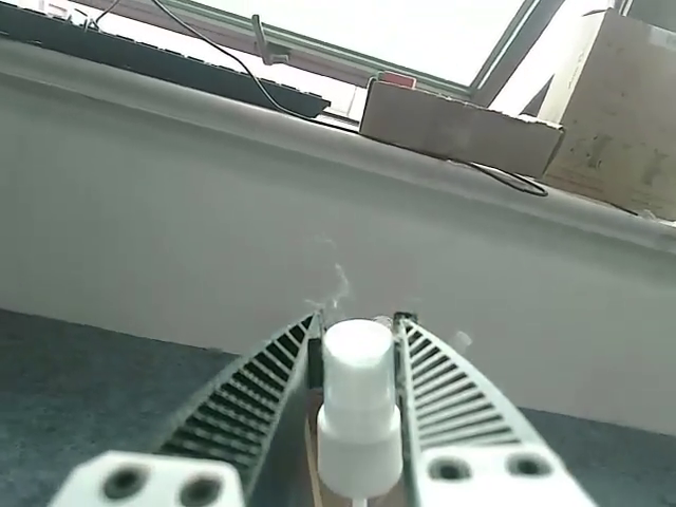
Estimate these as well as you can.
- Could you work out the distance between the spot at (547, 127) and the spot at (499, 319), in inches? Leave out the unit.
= 9.3
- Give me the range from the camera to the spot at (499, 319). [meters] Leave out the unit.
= 0.546
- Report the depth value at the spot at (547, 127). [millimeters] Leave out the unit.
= 393
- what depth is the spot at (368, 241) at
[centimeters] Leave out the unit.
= 50.0
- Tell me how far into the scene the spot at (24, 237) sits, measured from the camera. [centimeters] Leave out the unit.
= 47.9
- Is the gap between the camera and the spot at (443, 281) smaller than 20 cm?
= No
